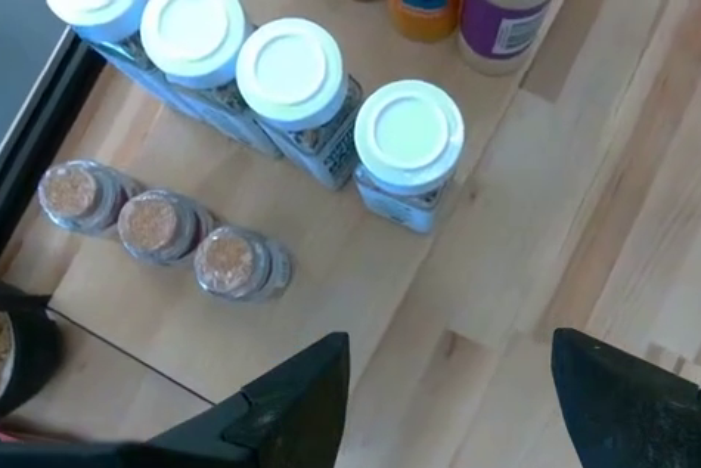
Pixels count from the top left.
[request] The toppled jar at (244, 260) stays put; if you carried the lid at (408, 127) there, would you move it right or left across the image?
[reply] left
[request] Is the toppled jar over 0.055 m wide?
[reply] No
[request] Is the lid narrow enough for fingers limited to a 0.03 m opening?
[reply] No
